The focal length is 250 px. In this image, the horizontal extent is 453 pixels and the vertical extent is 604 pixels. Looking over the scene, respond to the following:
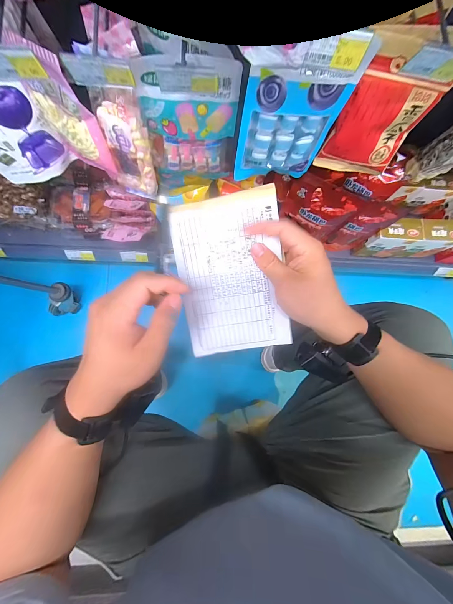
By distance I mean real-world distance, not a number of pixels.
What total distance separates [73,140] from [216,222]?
388 millimetres

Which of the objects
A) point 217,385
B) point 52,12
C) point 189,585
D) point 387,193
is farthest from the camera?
point 217,385

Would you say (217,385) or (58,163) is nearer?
(58,163)

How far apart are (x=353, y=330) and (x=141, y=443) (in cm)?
37.6

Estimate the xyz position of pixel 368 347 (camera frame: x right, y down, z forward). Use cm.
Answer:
(16.3, 5.2, 28.3)

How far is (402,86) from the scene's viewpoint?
1.244ft

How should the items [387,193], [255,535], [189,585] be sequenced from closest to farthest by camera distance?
1. [189,585]
2. [255,535]
3. [387,193]

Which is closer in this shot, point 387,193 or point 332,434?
point 332,434

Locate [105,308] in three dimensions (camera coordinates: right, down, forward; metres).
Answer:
(-0.111, 0.006, 0.228)

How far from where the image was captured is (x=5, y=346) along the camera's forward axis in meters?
1.094

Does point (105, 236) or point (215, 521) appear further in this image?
point (105, 236)

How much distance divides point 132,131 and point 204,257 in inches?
12.04

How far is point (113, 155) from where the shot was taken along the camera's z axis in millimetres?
490

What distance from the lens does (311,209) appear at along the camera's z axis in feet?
2.119

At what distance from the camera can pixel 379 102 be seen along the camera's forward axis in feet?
1.315

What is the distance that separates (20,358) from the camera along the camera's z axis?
3.721ft

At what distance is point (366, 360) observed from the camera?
28.6 centimetres

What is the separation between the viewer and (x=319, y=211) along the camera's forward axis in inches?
25.36

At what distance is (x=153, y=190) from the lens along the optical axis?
583 millimetres

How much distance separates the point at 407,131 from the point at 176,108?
16.25 inches

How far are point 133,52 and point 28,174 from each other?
33.6 centimetres

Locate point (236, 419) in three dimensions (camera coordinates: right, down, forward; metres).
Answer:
(0.029, 0.344, 0.724)

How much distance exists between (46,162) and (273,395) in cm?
92.6
